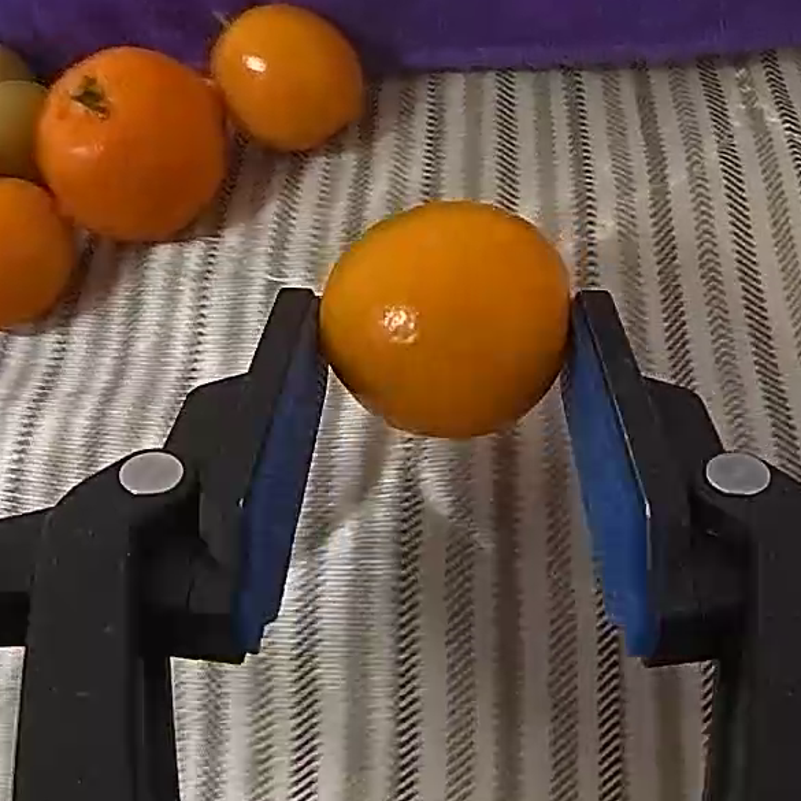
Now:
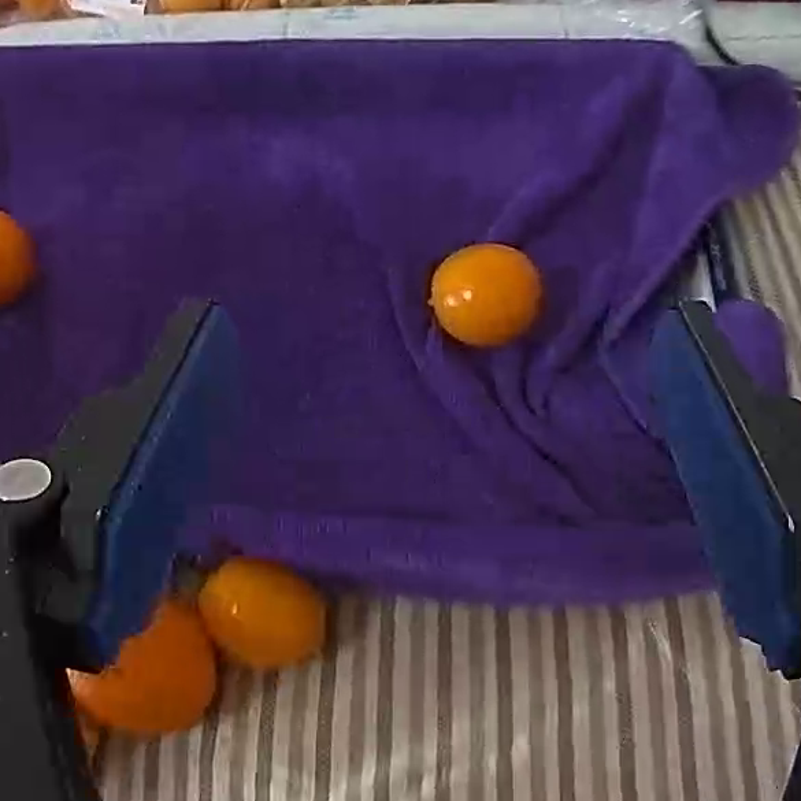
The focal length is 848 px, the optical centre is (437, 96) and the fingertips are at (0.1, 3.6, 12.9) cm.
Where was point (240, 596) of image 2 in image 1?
[263, 37]
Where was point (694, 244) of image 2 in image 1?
out of view
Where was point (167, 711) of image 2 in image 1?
[166, 205]
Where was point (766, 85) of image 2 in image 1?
out of view
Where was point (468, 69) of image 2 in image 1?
out of view
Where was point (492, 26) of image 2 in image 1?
out of view
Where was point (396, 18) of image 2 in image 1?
out of view
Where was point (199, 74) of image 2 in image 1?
out of view
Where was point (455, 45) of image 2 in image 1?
out of view
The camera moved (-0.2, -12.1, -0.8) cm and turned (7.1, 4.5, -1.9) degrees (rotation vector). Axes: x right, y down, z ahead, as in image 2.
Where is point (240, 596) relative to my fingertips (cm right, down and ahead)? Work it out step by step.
Same point in image 1: (263, 37)
Lens distortion: too large to triangulate
Estimated depth ≈ 18.5 cm
Right of the camera ≈ -5.0 cm
Down from the camera ≈ 12.8 cm
From the fingertips = (right, down, depth) − fingertips = (-5.0, 12.8, 18.5) − (0.1, 3.6, 12.9) = (-5.1, 9.2, 5.6) cm
Between the fingers? no
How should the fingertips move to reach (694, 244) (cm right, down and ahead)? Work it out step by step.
Same point in image 1: out of view, so can't triangulate
Estimated depth ≈ 27.3 cm
Right of the camera ≈ 8.6 cm
Down from the camera ≈ 5.0 cm
From the fingertips = (right, down, depth) − fingertips = (8.6, 5.0, 27.3) − (0.1, 3.6, 12.9) = (8.5, 1.4, 14.4) cm
Between the fingers? no
